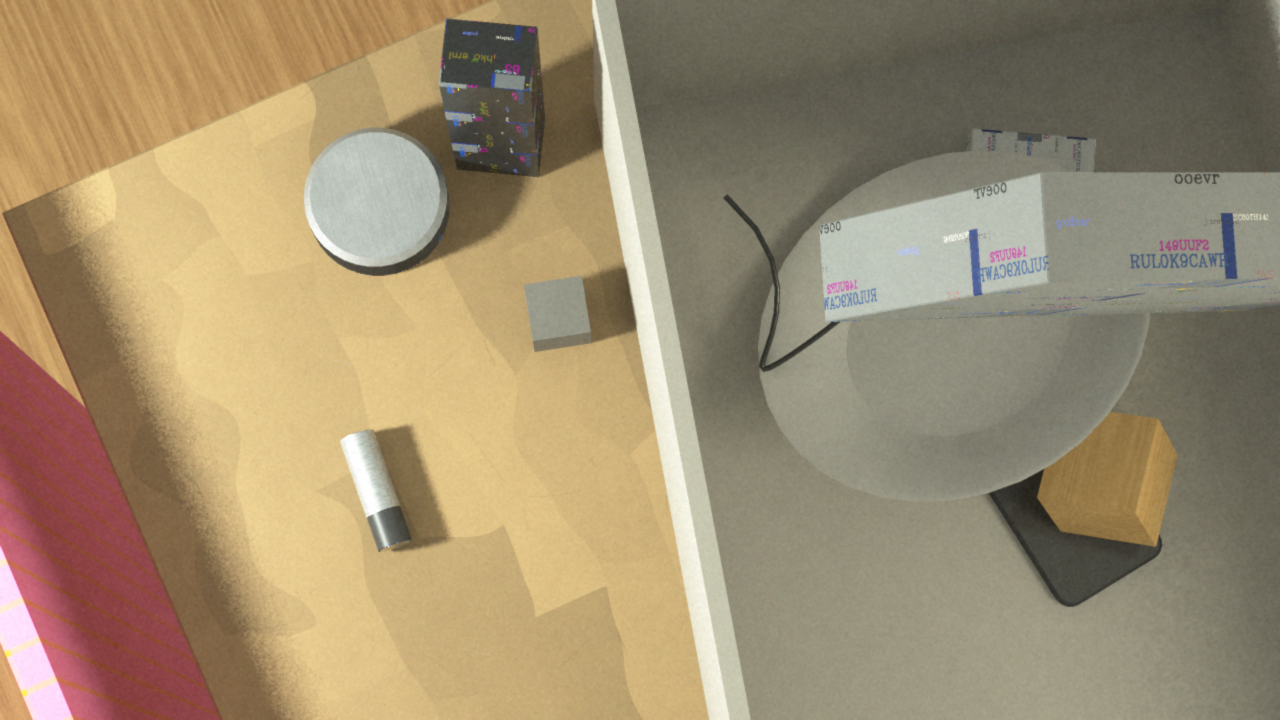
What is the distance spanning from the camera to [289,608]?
162.0cm

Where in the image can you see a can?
[377, 201]

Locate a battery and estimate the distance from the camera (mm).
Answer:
(376,490), 1612 mm

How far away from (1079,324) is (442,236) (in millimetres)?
383

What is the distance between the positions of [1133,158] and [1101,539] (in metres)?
0.236

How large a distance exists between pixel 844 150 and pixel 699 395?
6.90 inches

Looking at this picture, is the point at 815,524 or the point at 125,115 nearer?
the point at 815,524

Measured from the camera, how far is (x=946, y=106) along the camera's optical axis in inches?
66.06

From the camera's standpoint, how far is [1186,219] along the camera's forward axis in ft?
4.309

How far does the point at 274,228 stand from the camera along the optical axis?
1662mm

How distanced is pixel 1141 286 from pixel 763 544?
36.8cm

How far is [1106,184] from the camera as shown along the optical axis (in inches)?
50.91

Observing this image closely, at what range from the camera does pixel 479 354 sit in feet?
5.411

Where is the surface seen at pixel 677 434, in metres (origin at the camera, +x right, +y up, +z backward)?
(0.019, -0.038, -1.419)

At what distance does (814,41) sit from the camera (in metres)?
1.606

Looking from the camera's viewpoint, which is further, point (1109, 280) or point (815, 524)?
point (815, 524)

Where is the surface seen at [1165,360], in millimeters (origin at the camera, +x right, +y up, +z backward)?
(315, 0, -1650)

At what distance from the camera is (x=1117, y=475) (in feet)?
5.097

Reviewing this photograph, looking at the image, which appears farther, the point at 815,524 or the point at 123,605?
the point at 123,605
